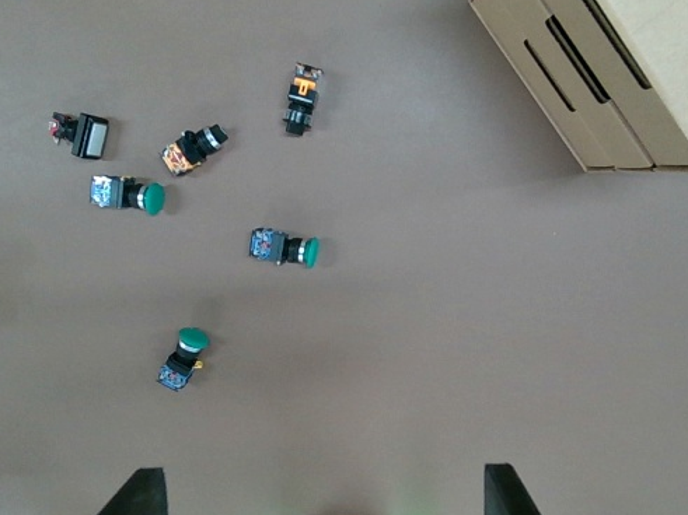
Relative to the gripper, how far over to the left or right is the cardboard box at pixel (659, 51)? Answer: right 0.224 metres
The cardboard box at pixel (659, 51) — depth? Answer: around 0.381 metres
